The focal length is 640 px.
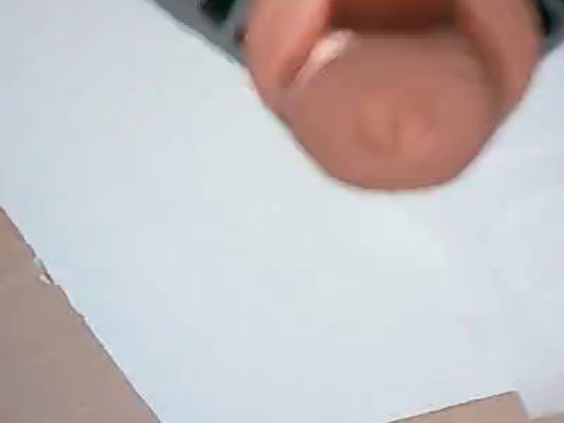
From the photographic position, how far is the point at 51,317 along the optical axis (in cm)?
29.2

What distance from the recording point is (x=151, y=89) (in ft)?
0.79

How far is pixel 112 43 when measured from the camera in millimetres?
236

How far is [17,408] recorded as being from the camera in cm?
28.8

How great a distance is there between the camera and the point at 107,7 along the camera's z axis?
0.23 meters

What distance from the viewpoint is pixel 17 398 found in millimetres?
290

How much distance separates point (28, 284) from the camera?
28.7 centimetres

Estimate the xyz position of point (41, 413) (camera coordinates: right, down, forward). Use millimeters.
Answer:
(-113, 95, 291)

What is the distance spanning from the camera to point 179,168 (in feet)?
0.84

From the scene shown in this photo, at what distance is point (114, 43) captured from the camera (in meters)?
0.24
